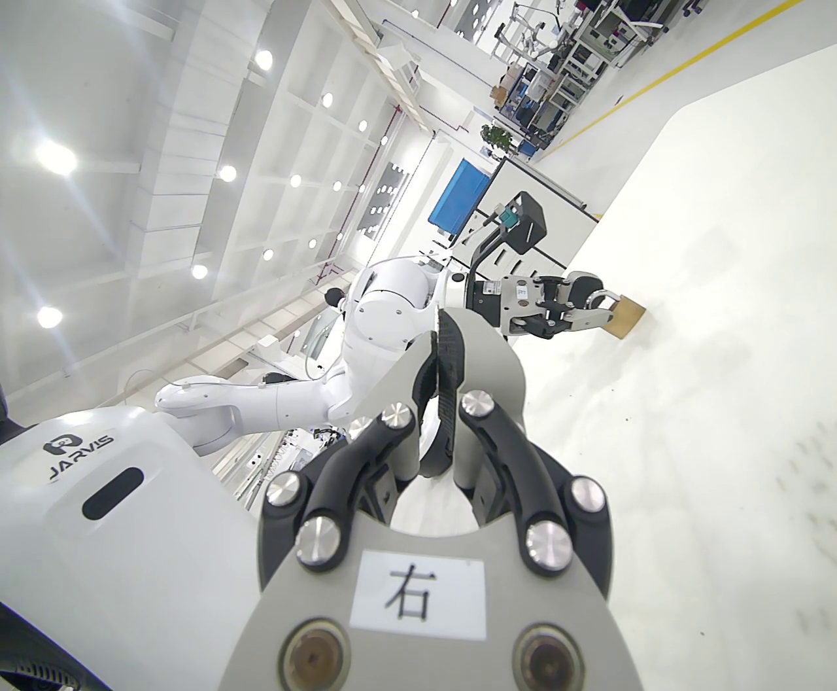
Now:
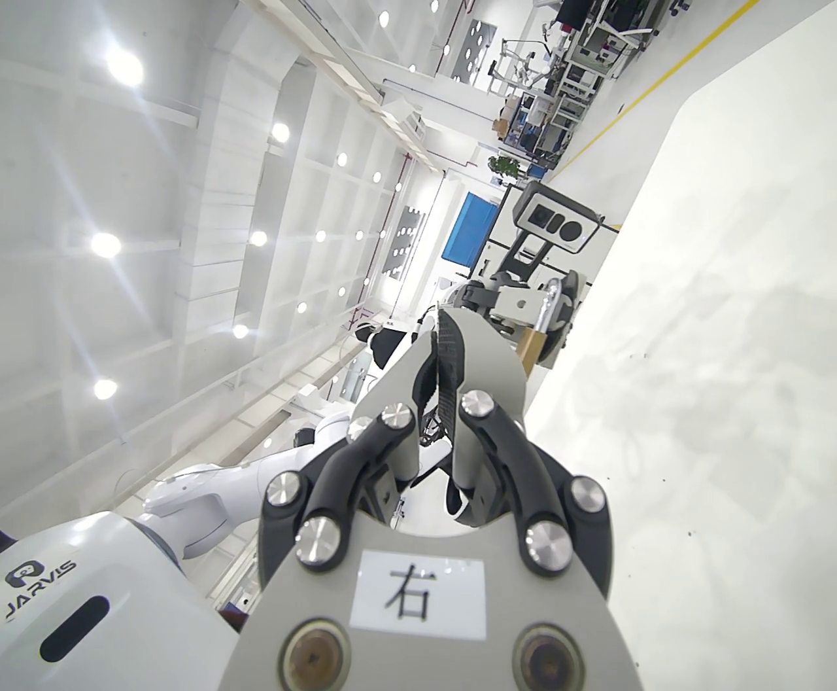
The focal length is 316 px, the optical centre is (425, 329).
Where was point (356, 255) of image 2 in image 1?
[331, 207]
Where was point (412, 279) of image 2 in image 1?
[388, 240]
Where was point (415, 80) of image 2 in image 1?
[417, 27]
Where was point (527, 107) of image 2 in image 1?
[528, 79]
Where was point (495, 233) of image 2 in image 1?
[483, 204]
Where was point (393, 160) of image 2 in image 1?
[382, 110]
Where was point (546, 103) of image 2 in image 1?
[548, 79]
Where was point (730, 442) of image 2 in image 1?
[664, 366]
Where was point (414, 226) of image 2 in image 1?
[395, 185]
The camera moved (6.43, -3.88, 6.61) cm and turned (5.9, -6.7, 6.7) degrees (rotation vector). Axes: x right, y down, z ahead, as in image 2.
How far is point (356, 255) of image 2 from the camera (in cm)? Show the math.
In image 1: (331, 207)
Lens distortion: small
Without the rotation = (331, 207) rotated by (-5.9, 6.7, -6.7) degrees = (361, 255)
Shift in x = 361 − 356 = 5 px, too small to triangulate
Depth ≈ 622.5 cm
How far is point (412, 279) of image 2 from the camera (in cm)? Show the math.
In image 1: (388, 240)
Lens distortion: small
Without the rotation = (388, 240) rotated by (-5.9, 6.7, -6.7) degrees = (418, 277)
Shift in x = 418 − 412 = 6 px, too small to triangulate
Depth ≈ 633.9 cm
